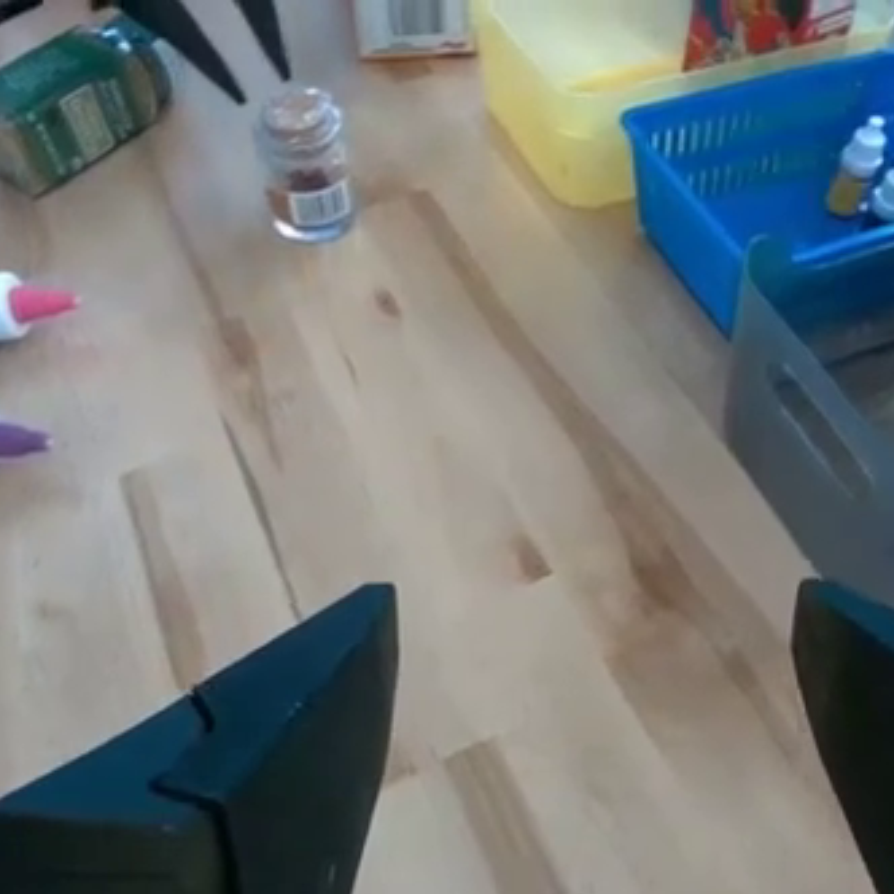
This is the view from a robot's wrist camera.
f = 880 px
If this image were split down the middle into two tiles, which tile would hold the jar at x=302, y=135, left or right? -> left
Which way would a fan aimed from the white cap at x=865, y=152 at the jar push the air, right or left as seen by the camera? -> left
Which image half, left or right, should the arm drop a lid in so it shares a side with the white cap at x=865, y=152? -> right
